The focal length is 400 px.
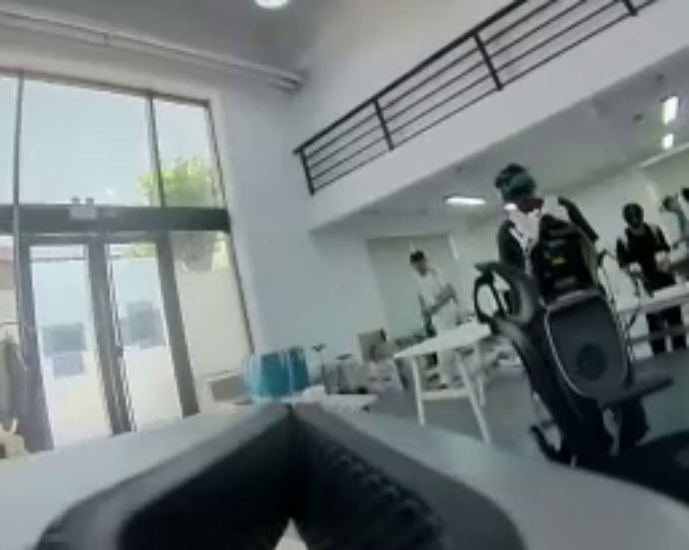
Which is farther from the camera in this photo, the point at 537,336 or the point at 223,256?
the point at 223,256

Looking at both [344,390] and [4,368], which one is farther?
[344,390]

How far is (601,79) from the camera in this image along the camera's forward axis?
10.111ft

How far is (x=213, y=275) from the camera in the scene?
15.769 feet

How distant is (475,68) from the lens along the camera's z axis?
394.2cm

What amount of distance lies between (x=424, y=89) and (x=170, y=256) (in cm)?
360.9

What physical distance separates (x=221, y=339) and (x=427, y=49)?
427.5cm

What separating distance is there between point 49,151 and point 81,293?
64.05 inches

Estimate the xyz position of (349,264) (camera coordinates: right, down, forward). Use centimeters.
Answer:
(8.7, -16.1, 623.6)

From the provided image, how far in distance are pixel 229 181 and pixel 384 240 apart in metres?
3.010

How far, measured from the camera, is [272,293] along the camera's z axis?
5085 mm

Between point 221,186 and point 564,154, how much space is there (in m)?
4.566

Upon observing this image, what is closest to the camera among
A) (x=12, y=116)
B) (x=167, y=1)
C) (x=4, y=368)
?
(x=4, y=368)

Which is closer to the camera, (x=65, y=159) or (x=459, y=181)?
(x=65, y=159)

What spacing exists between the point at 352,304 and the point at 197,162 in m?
3.032

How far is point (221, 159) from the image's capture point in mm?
5113

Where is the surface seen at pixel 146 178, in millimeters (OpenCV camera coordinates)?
(-2386, -1127, 4402)

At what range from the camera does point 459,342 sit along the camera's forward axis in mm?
2648

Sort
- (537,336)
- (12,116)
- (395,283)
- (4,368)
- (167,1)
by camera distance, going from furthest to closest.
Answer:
(395,283), (167,1), (12,116), (4,368), (537,336)

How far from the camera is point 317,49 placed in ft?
17.936

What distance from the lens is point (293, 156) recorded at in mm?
5890

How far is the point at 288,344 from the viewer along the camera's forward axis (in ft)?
16.675

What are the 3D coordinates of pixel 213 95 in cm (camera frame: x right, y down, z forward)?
(-182.4, -250.4, 509.2)
